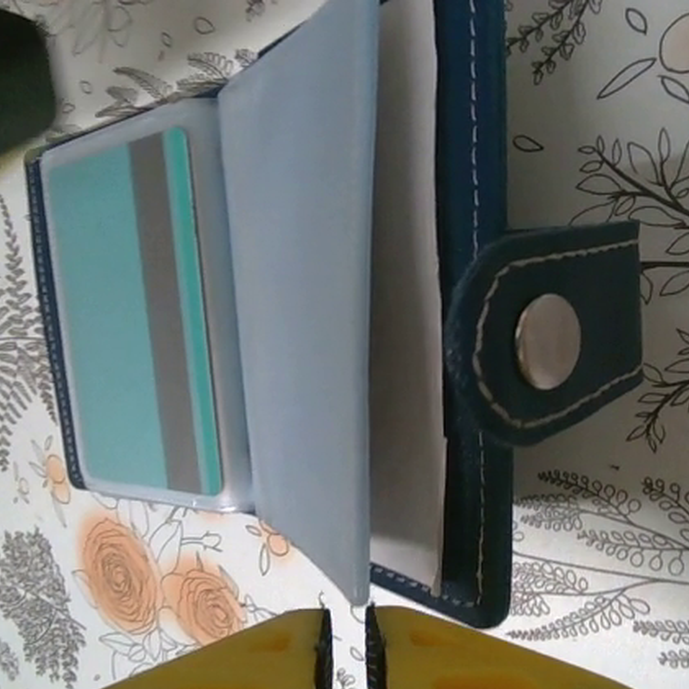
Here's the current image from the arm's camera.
<question>Relative to the gripper in the camera image, which side does the teal card at pixel column 133, row 311 leave unoccupied, left or right?</question>
<answer>Right.</answer>
<question>Which side of the image, right or left, is farther from the card holder at pixel column 477, row 197?</question>
<answer>Left.</answer>
